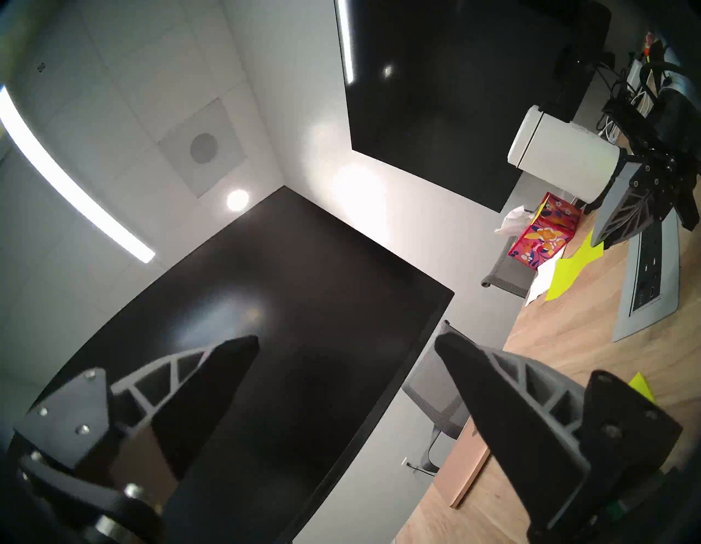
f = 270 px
- the depth at the surface at (x=230, y=169), in meters?
= 2.23
- Camera distance of the surface at (x=218, y=228), in meters?
= 2.47
- Tell me the distance from the camera to the surface at (x=522, y=386). (Unit: meters)
= 0.07
- depth from camera for the surface at (x=335, y=142)
(Unit: meters)
= 1.89
